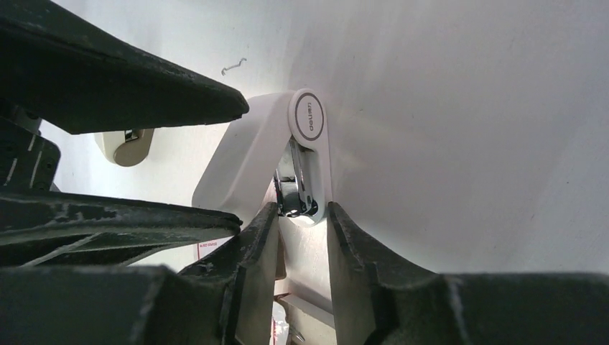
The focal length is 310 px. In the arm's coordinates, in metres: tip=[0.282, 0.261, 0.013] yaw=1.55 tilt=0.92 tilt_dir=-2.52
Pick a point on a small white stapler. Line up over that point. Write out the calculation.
Small white stapler: at (305, 144)
Where the gripper would land: (303, 208)
Offset right in the image ≈ 0.005 m
Offset up in the image ≈ 0.032 m
Image right, in the arm's axes = (cos(yaw), sin(yaw)) = (cos(1.55), sin(1.55)) = (0.021, 1.000)
Image up, in the arm's axes = (-sin(yaw), cos(yaw)) = (-1.000, 0.021)
Move = offset right × image right + offset up × image up = 0.005 × (0.021, 1.000) + 0.032 × (-1.000, 0.021) = (-0.032, 0.006) m
New position = tip + move = (0.282, 0.261) + (-0.032, 0.006) = (0.250, 0.267) m
Length of the move = √((-0.032)² + 0.006²) = 0.033 m
Lined up before the move (within 0.02 m)? 0.033 ≥ 0.02, so no
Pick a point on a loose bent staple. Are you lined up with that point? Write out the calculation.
Loose bent staple: at (234, 66)
Where the gripper would land: (303, 208)
Offset right in the image ≈ -0.060 m
Offset up in the image ≈ 0.072 m
Image right, in the arm's axes = (cos(yaw), sin(yaw)) = (cos(1.55), sin(1.55)) = (0.021, 1.000)
Image up, in the arm's axes = (-sin(yaw), cos(yaw)) = (-1.000, 0.021)
Move = offset right × image right + offset up × image up = -0.060 × (0.021, 1.000) + 0.072 × (-1.000, 0.021) = (-0.073, -0.058) m
New position = tip + move = (0.282, 0.261) + (-0.073, -0.058) = (0.209, 0.203) m
Length of the move = √((-0.073)² + (-0.058)²) = 0.093 m
Lined up (within 0.02 m)? 0.093 ≥ 0.02, so no
